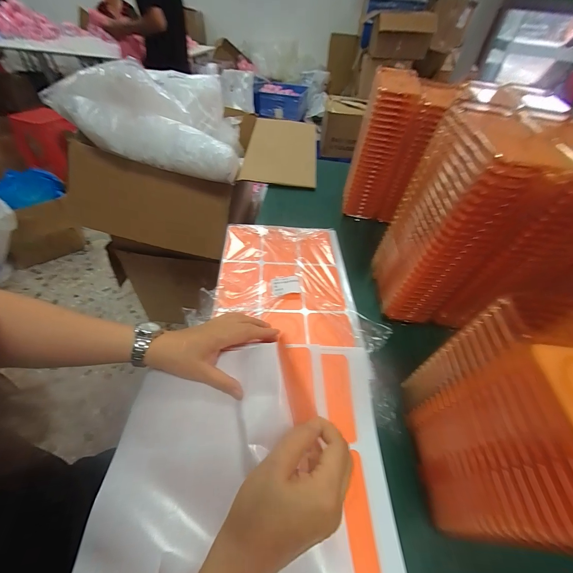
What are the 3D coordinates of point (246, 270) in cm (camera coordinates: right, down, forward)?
(-7.5, -3.1, 51.1)

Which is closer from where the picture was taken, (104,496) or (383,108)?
(104,496)

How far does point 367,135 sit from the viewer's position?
1.785 feet

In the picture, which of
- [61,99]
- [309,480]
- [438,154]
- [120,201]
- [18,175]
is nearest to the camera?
[309,480]

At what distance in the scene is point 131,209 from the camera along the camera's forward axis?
83.2 centimetres

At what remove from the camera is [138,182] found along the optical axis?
76.4cm

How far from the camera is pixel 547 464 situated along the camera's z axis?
0.17m

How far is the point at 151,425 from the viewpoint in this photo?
0.32 meters

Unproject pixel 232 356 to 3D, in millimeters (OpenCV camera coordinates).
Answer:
(-73, 95, 371)

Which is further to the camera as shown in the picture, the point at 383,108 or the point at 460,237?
the point at 383,108

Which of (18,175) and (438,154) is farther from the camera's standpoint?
(18,175)

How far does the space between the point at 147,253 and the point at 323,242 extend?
2.350 feet

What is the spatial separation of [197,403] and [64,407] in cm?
109.4

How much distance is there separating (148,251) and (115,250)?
14.1 centimetres

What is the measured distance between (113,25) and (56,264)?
4.418ft

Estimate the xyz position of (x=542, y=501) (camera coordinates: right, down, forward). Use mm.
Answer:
(162, 136, 174)

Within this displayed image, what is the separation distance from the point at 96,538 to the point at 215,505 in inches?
4.07

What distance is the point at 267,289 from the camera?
1.563ft

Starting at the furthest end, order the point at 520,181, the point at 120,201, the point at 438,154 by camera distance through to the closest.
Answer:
the point at 120,201 > the point at 438,154 > the point at 520,181

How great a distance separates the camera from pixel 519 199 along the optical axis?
284 millimetres

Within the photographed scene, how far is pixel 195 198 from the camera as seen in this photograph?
778mm

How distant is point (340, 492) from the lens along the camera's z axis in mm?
204

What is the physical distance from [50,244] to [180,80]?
4.416 feet
